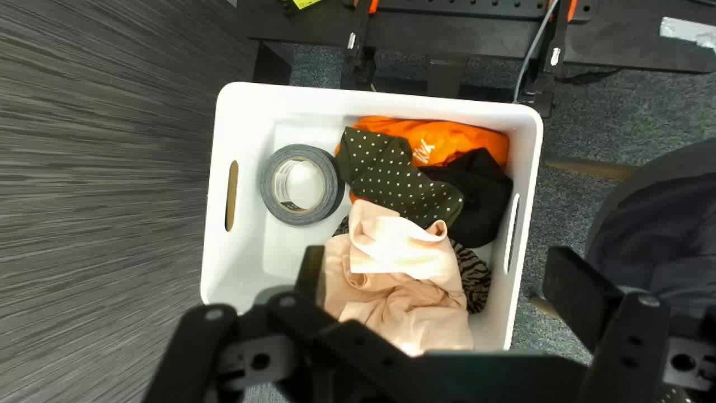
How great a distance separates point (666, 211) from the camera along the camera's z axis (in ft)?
1.484

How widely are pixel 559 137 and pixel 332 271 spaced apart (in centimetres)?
88.5

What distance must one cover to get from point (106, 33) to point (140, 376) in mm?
725

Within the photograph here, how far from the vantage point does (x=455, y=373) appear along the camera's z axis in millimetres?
88

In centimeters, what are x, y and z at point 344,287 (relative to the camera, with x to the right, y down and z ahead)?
(-2.1, 11.2, 54.9)

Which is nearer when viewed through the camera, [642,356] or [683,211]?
[642,356]

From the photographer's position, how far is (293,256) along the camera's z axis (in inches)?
26.59

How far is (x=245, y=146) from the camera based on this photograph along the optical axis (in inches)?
22.62

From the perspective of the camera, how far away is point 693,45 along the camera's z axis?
1.497ft

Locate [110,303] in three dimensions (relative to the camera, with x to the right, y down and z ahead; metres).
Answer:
(-0.467, 0.186, 0.768)

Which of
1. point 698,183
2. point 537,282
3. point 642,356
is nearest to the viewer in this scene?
point 642,356

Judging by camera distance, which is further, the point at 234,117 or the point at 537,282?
the point at 537,282

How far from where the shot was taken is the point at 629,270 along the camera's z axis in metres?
0.471

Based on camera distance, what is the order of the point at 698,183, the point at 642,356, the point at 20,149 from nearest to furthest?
the point at 642,356 → the point at 698,183 → the point at 20,149

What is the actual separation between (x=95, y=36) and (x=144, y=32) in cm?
10.2

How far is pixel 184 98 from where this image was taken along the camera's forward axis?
83.4cm

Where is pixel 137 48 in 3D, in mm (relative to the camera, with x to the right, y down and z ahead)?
(-369, -257, 680)

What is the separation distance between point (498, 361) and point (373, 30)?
0.503m

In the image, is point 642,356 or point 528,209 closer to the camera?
point 642,356

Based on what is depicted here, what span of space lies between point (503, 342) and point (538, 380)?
41.3 centimetres

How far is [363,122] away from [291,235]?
22.6 centimetres

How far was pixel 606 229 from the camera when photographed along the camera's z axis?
0.503 meters

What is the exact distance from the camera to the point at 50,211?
1.951 ft
